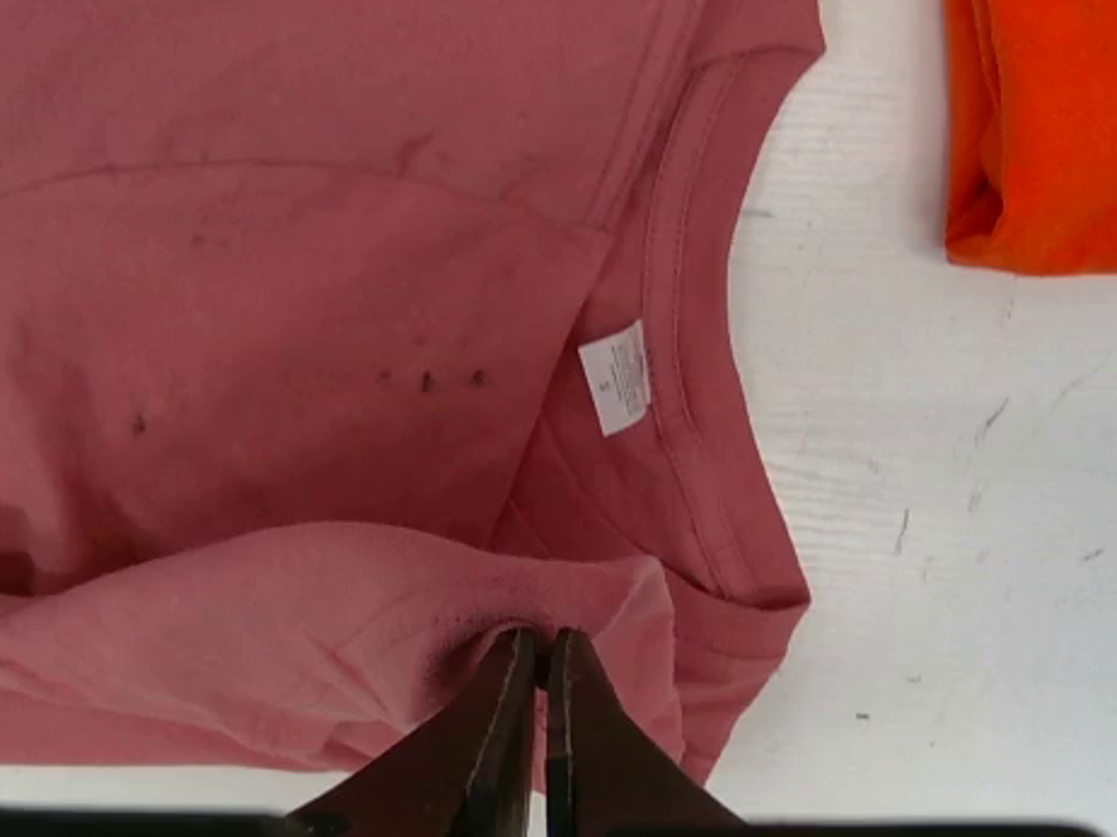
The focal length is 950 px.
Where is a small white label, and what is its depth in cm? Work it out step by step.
Position in the image: (615, 364)
Edge pixels: (609, 337), (634, 423)
Size in the image = sqrt((634 - 609)**2 + (423 - 337)**2) = 90 px
Real size ~ 2.6 cm
Distance = focal length * real size / size in the image = 950 * 2.6 / 90 = 27.4 cm
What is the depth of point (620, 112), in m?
0.25
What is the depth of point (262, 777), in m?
0.34
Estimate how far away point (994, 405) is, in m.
0.29
